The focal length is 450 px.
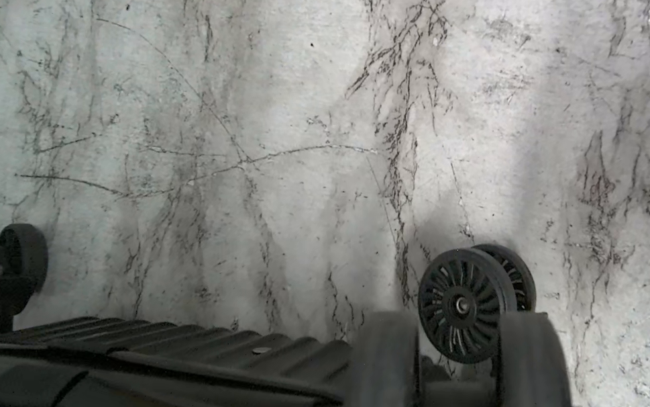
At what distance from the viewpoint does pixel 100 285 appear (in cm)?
34.3

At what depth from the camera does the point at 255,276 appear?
29.7 centimetres

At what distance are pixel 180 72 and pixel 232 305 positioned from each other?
0.142m

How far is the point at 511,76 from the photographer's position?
229 millimetres

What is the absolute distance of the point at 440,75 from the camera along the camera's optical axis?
24.6cm

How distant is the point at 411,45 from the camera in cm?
25.2

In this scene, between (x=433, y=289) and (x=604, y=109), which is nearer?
(x=433, y=289)

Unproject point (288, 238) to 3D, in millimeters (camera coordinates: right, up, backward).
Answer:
(-18, -19, -287)

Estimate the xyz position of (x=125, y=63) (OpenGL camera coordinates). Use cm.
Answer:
(-12.4, 8.7, -33.4)

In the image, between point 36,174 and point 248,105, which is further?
point 36,174

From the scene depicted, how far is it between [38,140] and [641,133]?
0.385 metres

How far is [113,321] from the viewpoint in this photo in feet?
1.046

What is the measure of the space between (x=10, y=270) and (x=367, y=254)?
0.235 metres

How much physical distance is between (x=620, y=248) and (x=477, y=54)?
126 millimetres

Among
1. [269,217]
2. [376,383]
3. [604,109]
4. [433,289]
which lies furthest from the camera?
[269,217]

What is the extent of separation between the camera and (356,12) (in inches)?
10.48

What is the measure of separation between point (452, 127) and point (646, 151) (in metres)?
0.104

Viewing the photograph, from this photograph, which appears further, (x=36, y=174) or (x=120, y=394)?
(x=36, y=174)

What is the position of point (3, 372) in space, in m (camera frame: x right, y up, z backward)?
(-0.118, -0.060, -0.215)

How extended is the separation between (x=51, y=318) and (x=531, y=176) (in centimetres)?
32.5

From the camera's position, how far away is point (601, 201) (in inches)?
8.30

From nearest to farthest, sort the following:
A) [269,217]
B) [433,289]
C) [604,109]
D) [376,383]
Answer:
[376,383] < [433,289] < [604,109] < [269,217]

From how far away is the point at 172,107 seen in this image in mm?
320
